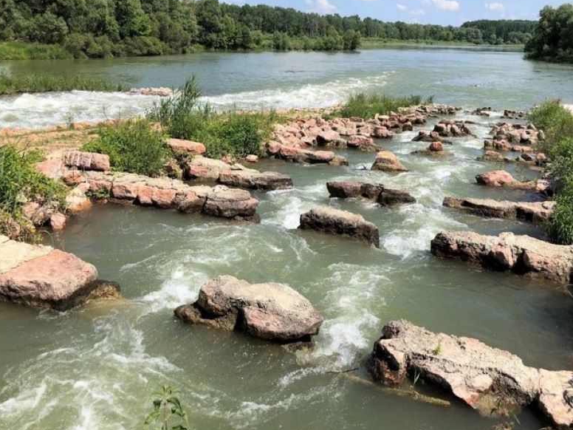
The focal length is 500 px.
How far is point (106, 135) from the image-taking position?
53.6 ft

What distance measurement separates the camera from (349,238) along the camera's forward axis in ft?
39.8

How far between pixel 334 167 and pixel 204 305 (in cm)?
1204

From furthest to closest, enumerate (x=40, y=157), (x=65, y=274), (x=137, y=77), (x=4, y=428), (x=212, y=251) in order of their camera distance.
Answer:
1. (x=137, y=77)
2. (x=40, y=157)
3. (x=212, y=251)
4. (x=65, y=274)
5. (x=4, y=428)

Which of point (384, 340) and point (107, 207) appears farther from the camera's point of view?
point (107, 207)

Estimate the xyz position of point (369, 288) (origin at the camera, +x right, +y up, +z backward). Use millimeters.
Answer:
(1643, -1452, -9893)

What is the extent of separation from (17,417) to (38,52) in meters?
66.2

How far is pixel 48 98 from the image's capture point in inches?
1145

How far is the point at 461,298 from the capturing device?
32.0 feet

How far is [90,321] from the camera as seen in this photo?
27.7ft

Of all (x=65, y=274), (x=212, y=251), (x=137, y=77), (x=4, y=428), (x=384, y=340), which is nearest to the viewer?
(x=4, y=428)

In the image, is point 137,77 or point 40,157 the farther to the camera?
point 137,77

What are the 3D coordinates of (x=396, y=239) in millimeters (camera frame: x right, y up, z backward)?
(2737, -613, -12383)

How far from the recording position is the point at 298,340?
7.96 metres

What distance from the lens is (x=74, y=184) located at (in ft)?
46.8

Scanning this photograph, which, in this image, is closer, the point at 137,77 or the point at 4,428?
the point at 4,428

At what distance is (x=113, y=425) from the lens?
6293 millimetres

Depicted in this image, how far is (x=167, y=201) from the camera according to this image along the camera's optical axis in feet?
45.9

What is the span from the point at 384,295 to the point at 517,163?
14.5 metres

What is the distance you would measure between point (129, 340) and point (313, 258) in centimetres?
453

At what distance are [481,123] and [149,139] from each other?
2221 centimetres

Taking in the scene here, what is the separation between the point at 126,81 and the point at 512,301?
39258mm

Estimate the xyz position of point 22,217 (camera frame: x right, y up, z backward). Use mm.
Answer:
(-6069, -59, -11659)
